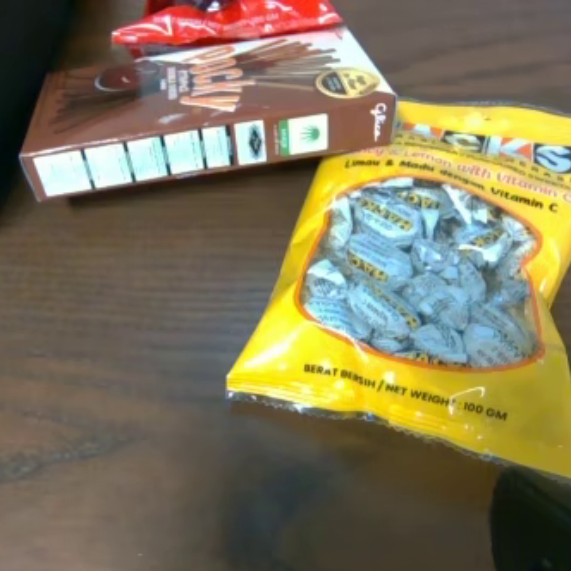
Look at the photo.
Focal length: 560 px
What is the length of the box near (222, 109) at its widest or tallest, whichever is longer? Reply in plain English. Somewhere around 14.3 cm.
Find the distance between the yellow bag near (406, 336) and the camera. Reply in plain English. 17.9 cm.
